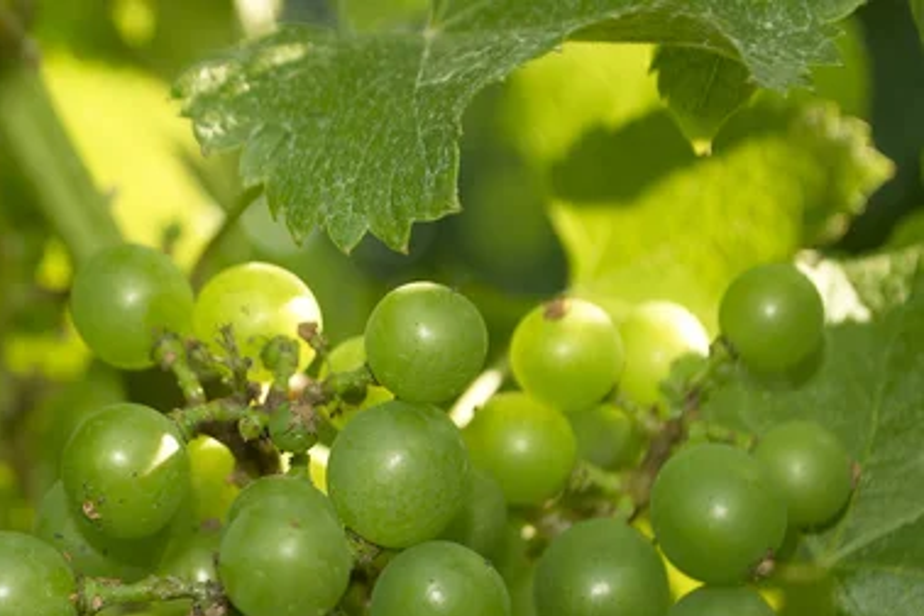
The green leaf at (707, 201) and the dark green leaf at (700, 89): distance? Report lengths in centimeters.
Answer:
5.7 centimeters
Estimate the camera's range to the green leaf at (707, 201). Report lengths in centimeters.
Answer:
32.8 centimeters
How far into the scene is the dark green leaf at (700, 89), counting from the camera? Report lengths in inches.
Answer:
10.7 inches
